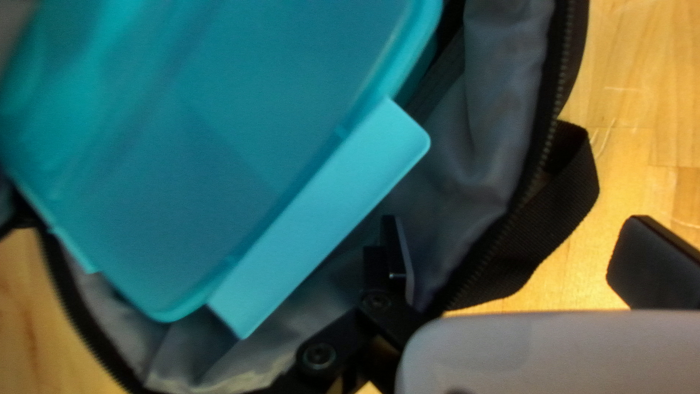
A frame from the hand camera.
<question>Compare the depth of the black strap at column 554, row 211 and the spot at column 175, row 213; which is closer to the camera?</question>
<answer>the spot at column 175, row 213</answer>
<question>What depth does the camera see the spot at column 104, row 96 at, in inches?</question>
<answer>Approximately 6.2 in.</answer>
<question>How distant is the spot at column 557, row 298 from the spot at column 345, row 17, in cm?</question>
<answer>It's about 17.5 cm.</answer>
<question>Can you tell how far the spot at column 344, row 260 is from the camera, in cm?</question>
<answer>Roughly 17.5 cm.</answer>
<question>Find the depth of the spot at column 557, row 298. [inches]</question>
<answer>The spot at column 557, row 298 sits about 8.0 in away.</answer>
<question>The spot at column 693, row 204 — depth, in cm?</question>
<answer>17.7 cm from the camera.</answer>
